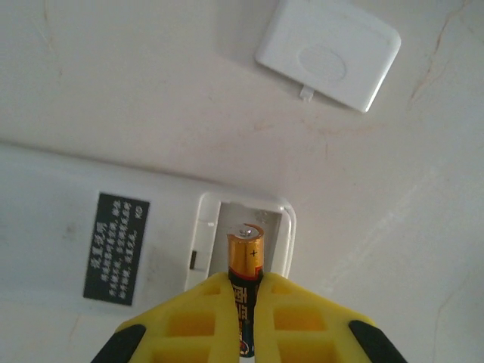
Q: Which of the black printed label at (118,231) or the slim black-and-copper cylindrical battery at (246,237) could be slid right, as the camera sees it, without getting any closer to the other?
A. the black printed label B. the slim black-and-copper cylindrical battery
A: B
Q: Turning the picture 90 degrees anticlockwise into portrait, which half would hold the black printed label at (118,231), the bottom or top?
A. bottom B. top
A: A
